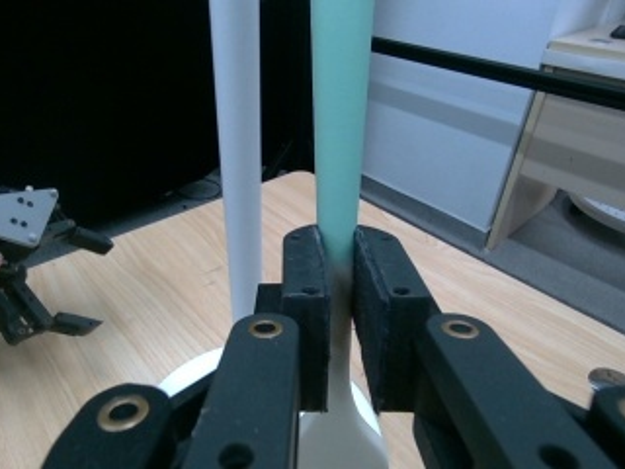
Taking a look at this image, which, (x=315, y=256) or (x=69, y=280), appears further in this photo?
(x=69, y=280)

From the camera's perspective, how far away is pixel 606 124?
4.037 ft

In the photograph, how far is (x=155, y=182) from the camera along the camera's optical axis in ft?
5.687

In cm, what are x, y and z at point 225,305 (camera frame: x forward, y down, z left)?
(48.4, 8.2, 10.0)

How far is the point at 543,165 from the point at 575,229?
54.6cm

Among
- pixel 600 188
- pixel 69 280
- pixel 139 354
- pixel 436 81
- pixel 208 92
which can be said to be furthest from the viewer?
pixel 208 92

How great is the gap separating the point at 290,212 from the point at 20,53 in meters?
1.121

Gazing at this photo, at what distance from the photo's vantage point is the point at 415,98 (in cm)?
164.5

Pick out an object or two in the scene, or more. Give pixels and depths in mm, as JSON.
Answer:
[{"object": "pole", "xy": [235, 147], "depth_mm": 187}, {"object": "handle", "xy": [340, 118], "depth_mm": 83}]

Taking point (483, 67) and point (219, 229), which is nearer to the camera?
point (219, 229)

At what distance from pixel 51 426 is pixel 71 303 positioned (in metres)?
0.157

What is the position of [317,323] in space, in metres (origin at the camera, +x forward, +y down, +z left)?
(0.076, 0.016, -0.001)

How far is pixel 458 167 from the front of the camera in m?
1.614

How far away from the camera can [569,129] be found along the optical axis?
4.280 feet

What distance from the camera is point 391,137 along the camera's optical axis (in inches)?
70.85

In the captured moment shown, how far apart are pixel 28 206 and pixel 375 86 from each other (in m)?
1.623

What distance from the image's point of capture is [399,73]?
1.651 m

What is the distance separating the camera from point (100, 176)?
1558mm
